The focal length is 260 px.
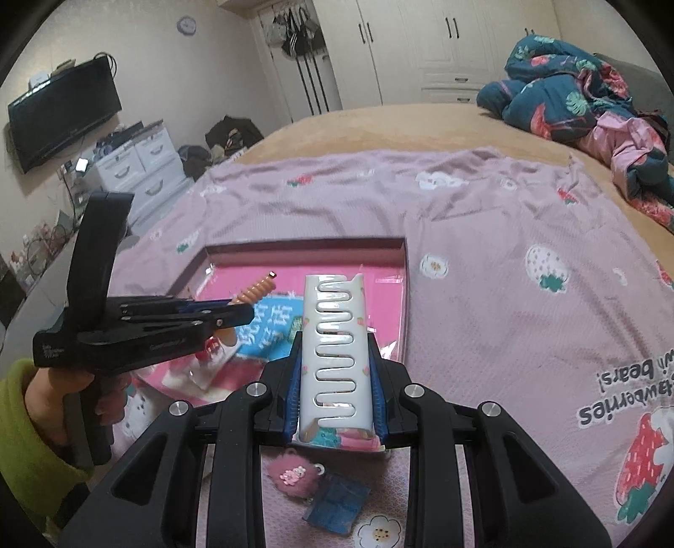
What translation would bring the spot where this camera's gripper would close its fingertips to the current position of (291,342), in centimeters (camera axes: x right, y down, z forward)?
(-4.5, 3.1, 12.8)

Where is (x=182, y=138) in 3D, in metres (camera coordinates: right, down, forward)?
(-1.238, -1.125, 1.616)

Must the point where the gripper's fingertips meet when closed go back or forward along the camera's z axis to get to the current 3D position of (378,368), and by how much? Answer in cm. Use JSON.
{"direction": "back", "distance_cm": 3.6}

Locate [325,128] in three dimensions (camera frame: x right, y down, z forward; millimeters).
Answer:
(-41, -659, 1015)

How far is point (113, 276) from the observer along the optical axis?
44.3cm

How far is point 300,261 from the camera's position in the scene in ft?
1.117

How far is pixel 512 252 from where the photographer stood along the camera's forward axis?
0.260m

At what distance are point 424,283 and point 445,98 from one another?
2.477 metres

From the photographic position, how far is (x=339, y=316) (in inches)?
4.43

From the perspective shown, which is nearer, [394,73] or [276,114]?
[394,73]

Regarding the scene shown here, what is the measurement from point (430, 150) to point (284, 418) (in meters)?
0.693

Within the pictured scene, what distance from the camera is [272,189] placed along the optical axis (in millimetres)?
515

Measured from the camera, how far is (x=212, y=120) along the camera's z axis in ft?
6.168

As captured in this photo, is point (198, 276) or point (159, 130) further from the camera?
point (159, 130)

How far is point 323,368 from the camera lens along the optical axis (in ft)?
0.307

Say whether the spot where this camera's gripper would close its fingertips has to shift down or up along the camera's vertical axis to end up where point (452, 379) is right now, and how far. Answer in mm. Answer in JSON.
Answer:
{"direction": "down", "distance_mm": 50}

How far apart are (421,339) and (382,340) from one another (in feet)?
0.120

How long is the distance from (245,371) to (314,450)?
0.365 ft

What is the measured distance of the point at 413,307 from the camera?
254 millimetres

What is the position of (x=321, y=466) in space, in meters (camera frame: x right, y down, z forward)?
(-0.010, 0.139, 0.153)

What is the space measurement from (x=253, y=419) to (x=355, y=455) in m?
0.142

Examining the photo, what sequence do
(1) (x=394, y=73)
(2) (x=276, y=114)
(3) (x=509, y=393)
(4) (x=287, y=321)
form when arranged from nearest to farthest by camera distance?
(3) (x=509, y=393), (4) (x=287, y=321), (1) (x=394, y=73), (2) (x=276, y=114)

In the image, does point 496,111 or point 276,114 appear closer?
point 496,111

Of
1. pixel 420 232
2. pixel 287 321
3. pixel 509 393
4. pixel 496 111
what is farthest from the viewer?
pixel 496 111

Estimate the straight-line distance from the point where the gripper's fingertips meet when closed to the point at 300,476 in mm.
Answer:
103

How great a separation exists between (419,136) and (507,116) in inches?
20.19

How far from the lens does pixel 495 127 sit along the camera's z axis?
72.9 cm
